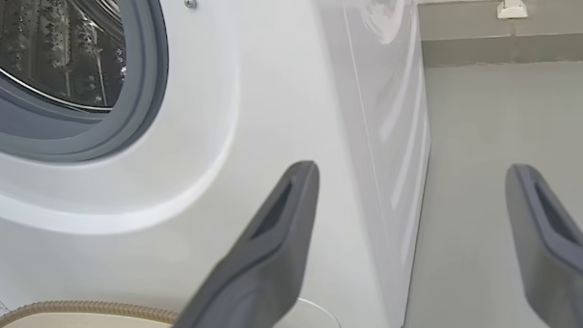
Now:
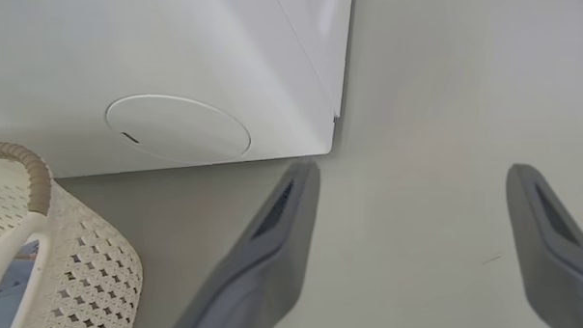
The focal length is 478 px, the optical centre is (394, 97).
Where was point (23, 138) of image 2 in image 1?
[173, 305]
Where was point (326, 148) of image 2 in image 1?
out of view
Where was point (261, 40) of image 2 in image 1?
[378, 270]
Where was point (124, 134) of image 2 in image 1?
hidden
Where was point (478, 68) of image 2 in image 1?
[511, 305]
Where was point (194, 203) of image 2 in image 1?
out of view
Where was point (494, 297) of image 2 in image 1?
out of view
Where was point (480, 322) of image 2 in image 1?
out of view
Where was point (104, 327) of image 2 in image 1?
out of view
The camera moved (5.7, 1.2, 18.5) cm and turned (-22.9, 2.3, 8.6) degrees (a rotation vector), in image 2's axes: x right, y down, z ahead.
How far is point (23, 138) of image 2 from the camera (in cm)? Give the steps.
Match in image 1: (173, 305)
Lens distortion: too large to triangulate
Depth ≈ 37.8 cm
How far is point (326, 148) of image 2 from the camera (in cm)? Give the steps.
Match in image 1: out of view, so can't triangulate
Depth ≈ 38.9 cm
